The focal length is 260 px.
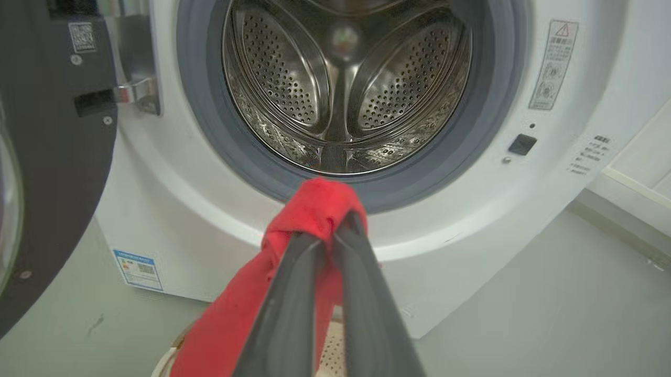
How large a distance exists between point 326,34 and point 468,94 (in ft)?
1.30

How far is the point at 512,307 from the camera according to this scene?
0.71 m

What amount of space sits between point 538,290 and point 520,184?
718mm

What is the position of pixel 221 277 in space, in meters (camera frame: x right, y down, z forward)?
(-0.194, 0.166, 0.445)

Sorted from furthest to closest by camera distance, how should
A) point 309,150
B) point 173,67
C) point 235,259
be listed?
point 309,150
point 235,259
point 173,67

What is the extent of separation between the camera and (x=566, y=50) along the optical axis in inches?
9.05

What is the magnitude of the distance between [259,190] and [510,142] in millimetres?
313

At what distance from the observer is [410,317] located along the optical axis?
49.1 cm

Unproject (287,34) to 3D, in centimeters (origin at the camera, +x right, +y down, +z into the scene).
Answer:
(-10.4, -33.1, 57.6)

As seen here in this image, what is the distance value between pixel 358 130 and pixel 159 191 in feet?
1.64

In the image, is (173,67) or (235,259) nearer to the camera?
(173,67)

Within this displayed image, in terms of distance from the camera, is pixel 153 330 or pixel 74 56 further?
pixel 153 330

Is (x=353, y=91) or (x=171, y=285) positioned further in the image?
(x=353, y=91)

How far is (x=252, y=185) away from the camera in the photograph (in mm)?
345

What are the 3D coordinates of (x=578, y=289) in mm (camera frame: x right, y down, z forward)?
(826, 365, 831)

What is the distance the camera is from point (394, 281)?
418mm

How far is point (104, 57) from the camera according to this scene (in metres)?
0.21

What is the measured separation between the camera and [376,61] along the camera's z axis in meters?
0.60

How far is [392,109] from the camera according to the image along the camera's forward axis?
0.67 metres

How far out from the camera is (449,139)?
1.047ft

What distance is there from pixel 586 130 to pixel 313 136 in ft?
1.85

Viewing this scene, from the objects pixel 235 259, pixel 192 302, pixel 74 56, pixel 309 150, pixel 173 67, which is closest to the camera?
pixel 74 56

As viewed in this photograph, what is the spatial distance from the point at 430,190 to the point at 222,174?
270 millimetres
